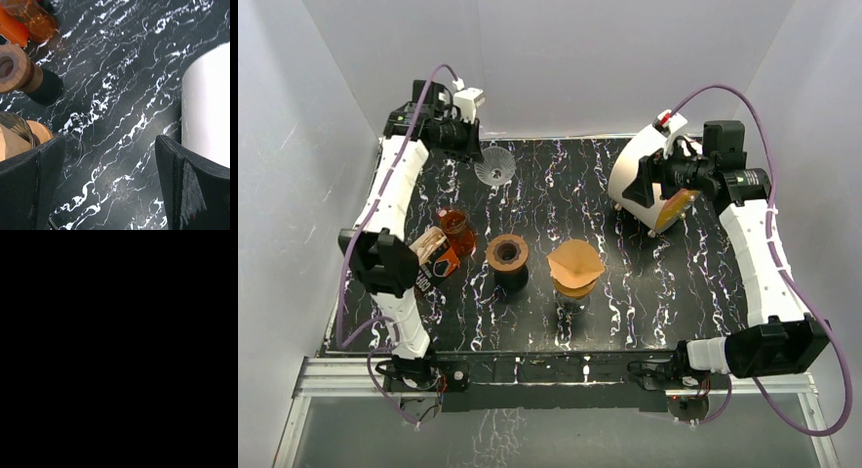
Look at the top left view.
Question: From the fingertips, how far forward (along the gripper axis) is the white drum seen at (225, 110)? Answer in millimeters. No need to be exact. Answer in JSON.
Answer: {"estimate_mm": 50}

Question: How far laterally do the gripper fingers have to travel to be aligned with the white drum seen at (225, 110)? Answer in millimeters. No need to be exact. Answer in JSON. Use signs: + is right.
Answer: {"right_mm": 123}

